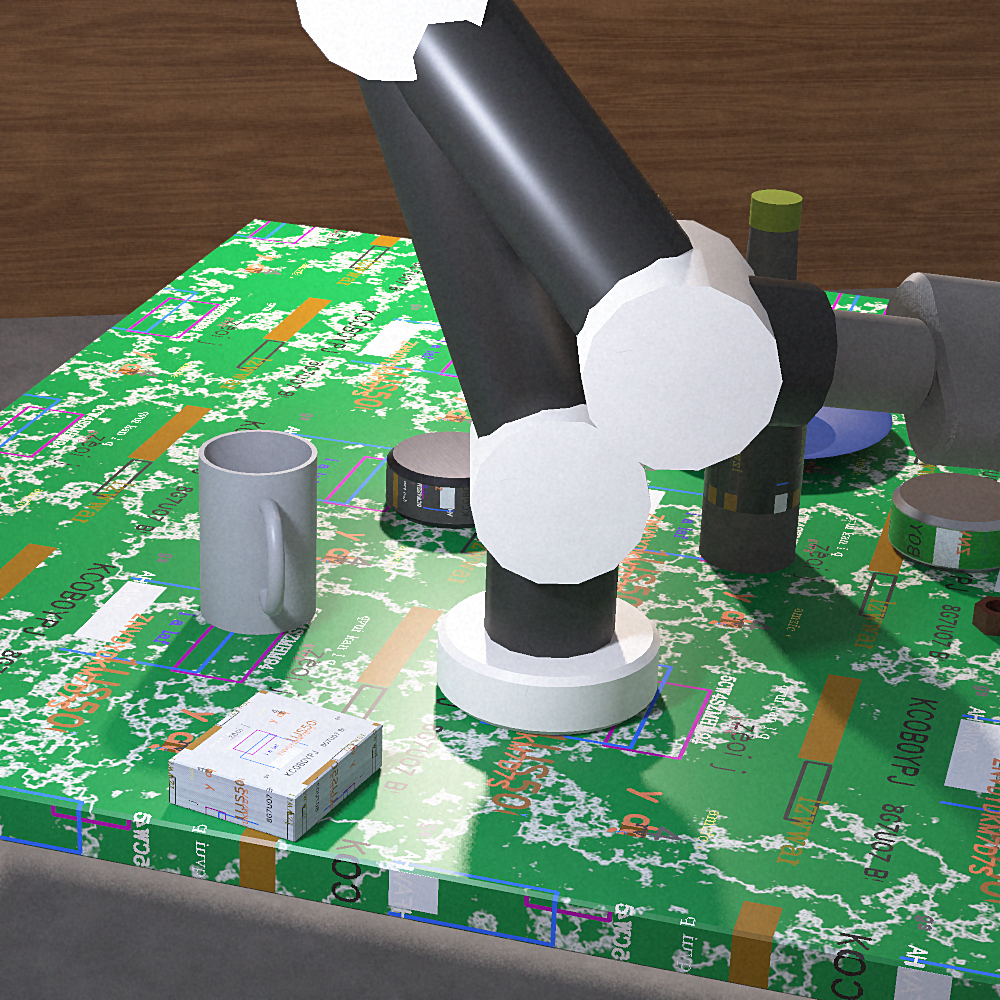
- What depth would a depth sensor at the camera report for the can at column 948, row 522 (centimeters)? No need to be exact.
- The can at column 948, row 522 sits 153 centimetres from the camera.
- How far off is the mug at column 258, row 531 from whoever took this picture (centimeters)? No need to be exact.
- The mug at column 258, row 531 sits 141 centimetres from the camera.
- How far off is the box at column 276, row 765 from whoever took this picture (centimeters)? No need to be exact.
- The estimated depth of the box at column 276, row 765 from the camera is 125 centimetres.
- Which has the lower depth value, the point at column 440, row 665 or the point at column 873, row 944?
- Looking at the point at column 440, row 665 and the point at column 873, row 944, the camera sits closer to the point at column 873, row 944.
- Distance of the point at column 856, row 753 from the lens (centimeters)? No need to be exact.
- From where the picture was taken, the point at column 856, row 753 is about 133 centimetres away.
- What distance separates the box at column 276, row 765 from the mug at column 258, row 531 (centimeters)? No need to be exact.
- In the real scene, the box at column 276, row 765 and the mug at column 258, row 531 are separated by 20 centimetres, point to point.
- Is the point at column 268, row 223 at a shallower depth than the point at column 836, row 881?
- no
